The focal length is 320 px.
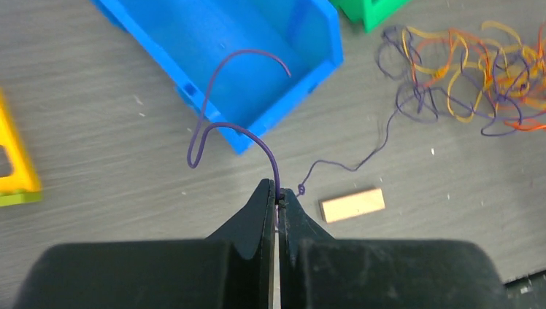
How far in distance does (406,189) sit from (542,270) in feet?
0.73

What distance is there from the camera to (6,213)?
344mm

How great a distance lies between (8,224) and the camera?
1.126 ft

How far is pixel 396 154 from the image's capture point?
0.40 metres

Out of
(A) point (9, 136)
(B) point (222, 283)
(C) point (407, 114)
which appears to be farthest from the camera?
(C) point (407, 114)

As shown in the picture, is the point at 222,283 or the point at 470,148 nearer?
the point at 222,283

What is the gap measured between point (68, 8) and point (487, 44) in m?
0.53

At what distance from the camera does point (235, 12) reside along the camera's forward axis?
379mm

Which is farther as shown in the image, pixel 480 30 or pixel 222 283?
pixel 480 30

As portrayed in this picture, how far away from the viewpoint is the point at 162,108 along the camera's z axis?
367 mm

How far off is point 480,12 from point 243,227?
1.617 ft

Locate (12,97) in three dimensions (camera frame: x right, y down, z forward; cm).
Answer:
(-28.5, -6.3, 35.0)

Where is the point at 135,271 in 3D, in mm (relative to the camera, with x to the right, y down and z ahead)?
(-14, 12, 33)

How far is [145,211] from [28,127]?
0.511ft

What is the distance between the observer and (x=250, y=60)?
379mm

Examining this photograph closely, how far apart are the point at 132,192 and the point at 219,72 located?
0.554 feet

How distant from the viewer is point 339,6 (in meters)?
0.39

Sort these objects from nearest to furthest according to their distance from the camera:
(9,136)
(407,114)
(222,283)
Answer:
(222,283)
(9,136)
(407,114)

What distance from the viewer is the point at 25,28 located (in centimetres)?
35.6

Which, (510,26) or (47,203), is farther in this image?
(510,26)

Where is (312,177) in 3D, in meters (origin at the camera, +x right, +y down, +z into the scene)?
(0.048, 0.028, 0.382)

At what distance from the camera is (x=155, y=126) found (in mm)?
365

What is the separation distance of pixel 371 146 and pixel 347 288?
0.38 metres
